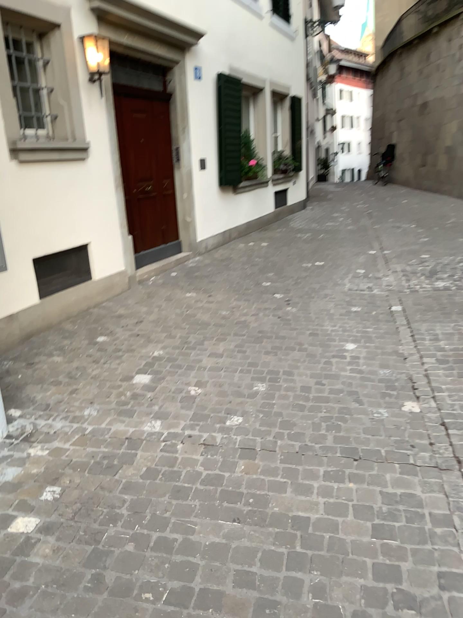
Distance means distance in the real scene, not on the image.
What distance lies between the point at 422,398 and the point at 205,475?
144 cm

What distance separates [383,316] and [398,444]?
2.03 m

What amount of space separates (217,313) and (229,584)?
2.93 metres

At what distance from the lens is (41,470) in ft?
8.11

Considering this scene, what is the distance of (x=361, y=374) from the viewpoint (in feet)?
11.2

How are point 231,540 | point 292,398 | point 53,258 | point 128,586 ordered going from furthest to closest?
point 53,258 > point 292,398 > point 231,540 > point 128,586

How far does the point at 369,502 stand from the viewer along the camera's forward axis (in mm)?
2211

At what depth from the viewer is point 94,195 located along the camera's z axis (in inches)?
195

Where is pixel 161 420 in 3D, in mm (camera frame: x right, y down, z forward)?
(-400, 637, 2904)

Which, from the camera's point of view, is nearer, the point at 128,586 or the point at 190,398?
the point at 128,586

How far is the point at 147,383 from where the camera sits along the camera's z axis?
334 centimetres

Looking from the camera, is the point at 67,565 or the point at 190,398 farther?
the point at 190,398

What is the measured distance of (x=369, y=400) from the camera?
3053mm

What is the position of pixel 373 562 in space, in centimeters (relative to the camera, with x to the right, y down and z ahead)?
(52, 94, 189)

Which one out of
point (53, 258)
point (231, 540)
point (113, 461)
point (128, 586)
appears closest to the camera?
point (128, 586)

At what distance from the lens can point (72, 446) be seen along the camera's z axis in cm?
266

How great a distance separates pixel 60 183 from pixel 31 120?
55 centimetres

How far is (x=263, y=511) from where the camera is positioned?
2.17 meters

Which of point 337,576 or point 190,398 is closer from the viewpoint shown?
point 337,576

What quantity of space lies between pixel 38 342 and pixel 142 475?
2028 millimetres

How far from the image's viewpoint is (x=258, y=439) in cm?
269

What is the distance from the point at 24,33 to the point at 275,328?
303 centimetres

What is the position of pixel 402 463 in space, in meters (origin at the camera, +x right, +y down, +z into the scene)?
(0.82, 0.75, 2.47)
